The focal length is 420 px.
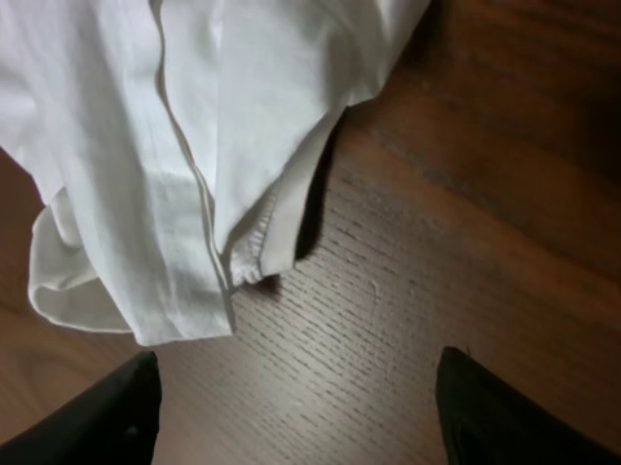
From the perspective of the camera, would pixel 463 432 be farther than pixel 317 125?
No

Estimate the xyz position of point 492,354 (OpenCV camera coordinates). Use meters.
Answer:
(0.070, 0.047, 0.164)

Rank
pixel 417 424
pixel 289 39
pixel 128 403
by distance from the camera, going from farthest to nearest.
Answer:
pixel 417 424
pixel 289 39
pixel 128 403

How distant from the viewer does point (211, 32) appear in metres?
0.140

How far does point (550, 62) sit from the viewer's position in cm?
13.8

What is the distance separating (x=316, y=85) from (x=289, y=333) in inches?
4.71

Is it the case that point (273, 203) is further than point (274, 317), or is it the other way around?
point (274, 317)

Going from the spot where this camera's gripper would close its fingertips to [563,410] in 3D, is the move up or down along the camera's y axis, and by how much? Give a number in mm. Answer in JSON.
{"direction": "down", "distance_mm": 32}

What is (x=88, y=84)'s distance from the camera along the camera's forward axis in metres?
0.160

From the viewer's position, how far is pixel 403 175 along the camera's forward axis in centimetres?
16.4

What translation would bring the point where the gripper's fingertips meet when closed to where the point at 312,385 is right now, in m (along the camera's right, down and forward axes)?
(0.004, 0.038, 0.105)

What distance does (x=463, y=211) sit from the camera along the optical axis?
0.158m

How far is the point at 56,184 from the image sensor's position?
0.230 m

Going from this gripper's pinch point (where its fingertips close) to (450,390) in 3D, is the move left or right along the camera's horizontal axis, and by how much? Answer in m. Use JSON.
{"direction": "right", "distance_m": 0.033}

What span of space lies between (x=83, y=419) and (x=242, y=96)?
0.101 metres

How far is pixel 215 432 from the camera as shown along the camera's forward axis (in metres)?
0.230

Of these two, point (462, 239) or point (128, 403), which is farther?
point (462, 239)

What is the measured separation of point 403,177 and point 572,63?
0.211 feet

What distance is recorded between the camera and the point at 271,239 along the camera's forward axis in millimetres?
172

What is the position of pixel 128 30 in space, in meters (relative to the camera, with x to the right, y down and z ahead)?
(-0.067, -0.075, 0.152)

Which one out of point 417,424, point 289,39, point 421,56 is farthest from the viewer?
point 417,424

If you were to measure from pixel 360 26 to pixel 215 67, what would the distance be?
51mm

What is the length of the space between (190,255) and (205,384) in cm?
9.1

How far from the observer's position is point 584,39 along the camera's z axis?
133mm

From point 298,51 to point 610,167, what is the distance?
0.349ft

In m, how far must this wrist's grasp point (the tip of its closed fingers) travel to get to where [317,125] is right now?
0.080

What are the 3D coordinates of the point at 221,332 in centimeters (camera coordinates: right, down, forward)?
(-3.8, 4.3, 18.0)
